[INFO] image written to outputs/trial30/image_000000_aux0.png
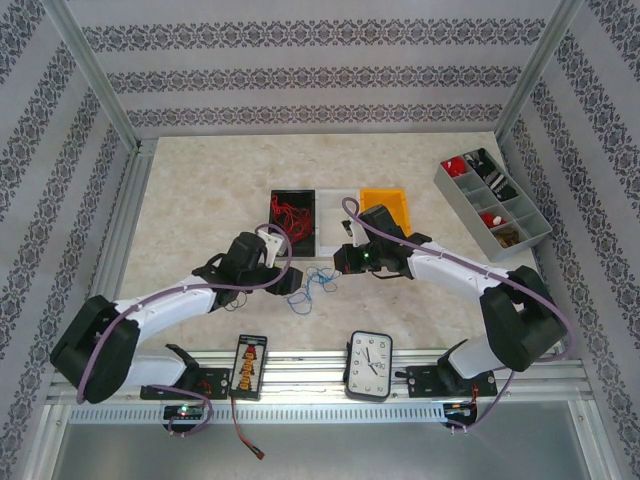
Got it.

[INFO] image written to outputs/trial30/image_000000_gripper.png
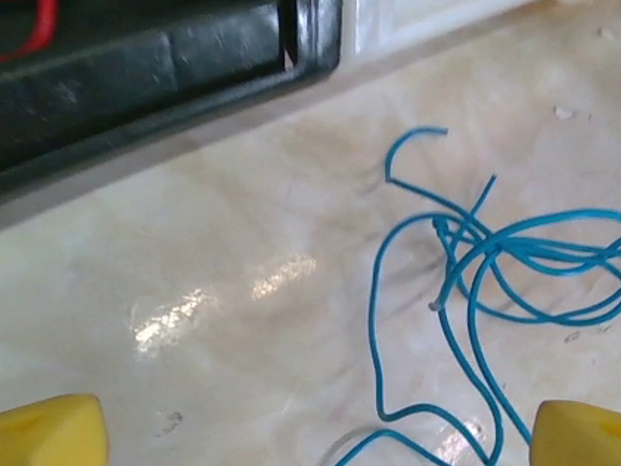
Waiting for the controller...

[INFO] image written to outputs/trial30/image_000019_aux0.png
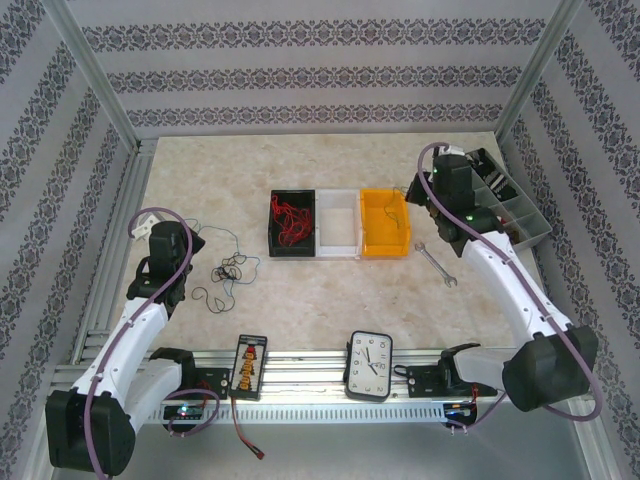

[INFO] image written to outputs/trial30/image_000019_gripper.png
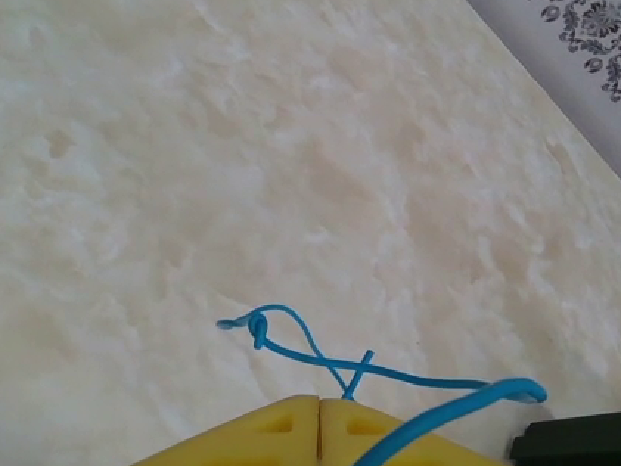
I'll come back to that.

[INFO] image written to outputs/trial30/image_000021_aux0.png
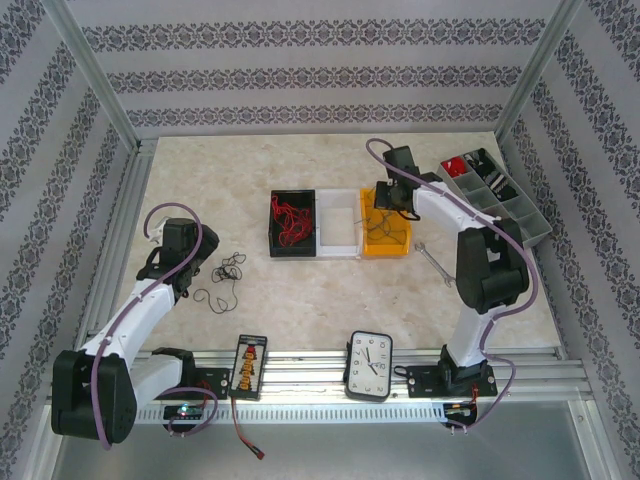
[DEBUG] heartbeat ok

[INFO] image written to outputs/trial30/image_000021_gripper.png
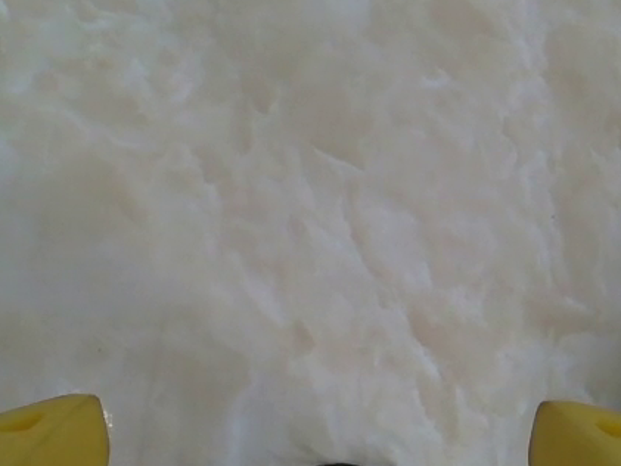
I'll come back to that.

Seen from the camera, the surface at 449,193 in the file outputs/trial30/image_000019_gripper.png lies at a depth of 390 mm.
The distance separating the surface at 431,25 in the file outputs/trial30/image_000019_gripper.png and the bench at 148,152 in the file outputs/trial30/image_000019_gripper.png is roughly 278 mm.
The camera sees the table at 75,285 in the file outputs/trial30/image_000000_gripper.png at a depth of 146 mm.
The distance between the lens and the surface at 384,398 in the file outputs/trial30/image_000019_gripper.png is 301 mm.
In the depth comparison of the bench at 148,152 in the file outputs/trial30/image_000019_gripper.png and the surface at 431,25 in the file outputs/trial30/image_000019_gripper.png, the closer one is the bench at 148,152 in the file outputs/trial30/image_000019_gripper.png.
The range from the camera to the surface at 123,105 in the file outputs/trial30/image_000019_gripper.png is 277 mm.
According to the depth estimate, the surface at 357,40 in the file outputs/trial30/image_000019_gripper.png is 394 mm from the camera.
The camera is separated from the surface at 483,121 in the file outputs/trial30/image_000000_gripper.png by 206 mm.
